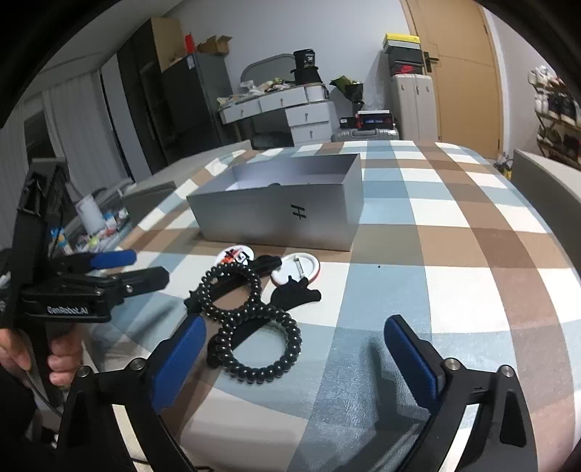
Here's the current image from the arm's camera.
Does this frame include the white China badge? -> yep
In terms of distance to the camera, which is greater: pixel (x=363, y=275) or the open silver box? -> the open silver box
